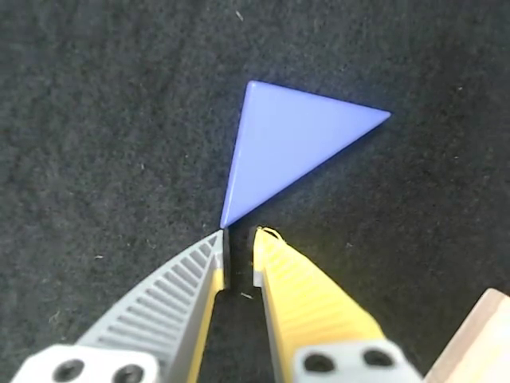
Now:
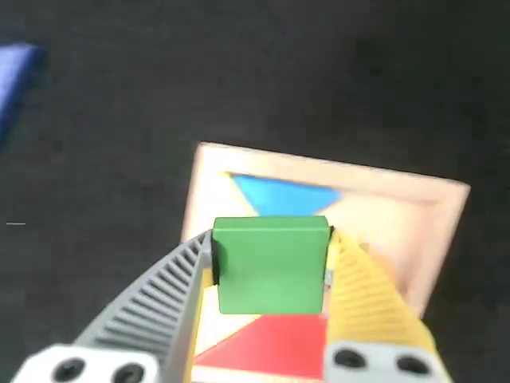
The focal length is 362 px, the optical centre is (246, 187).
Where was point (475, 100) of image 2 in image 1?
out of view
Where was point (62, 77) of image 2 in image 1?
[407, 155]
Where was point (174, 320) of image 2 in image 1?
on the gripper
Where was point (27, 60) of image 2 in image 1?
[385, 123]
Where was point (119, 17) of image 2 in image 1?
[496, 123]
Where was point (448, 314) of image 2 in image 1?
out of view
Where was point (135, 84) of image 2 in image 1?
[476, 192]
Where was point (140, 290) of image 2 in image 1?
on the gripper
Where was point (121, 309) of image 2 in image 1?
on the gripper
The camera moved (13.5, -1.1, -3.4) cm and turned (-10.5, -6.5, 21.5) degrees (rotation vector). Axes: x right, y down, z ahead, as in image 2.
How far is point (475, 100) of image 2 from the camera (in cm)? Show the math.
Same point in image 1: out of view, so can't triangulate
Depth ≈ 15.3 cm
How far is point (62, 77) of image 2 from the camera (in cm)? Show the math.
Same point in image 1: (407, 155)
Lens distortion: small
Without the rotation = (407, 155) rotated by (10.5, 6.5, -21.5) degrees = (429, 11)
Disparity in x = 429 - 62 = 367 px
Pixels from centre = 429 - 246 = 183 px
Depth = (focal length * move right - pixels from centre * move ahead) / disparity = (362 * 13.5 - 183 * (-3.4)) / 367 = (4887 - (-622.2)) / 367 = 5509.2 / 367 = 15.0 cm
